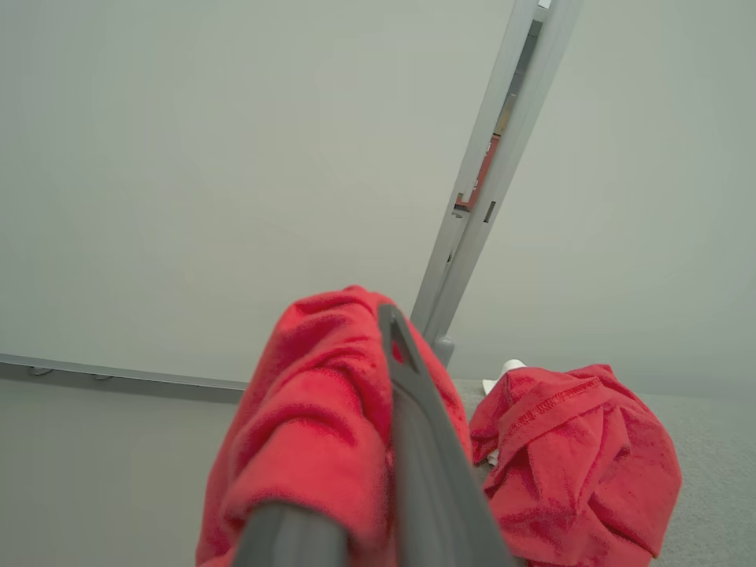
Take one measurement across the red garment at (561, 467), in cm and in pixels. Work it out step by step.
Actual size ≈ 12.6 cm
Opposite edges: (493, 470), (678, 464)
Size in the image = √((678 − 493)² + (470 − 464)²) = 185 px
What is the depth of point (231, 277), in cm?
61.2
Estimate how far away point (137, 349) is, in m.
0.659
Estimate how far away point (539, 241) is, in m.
0.631
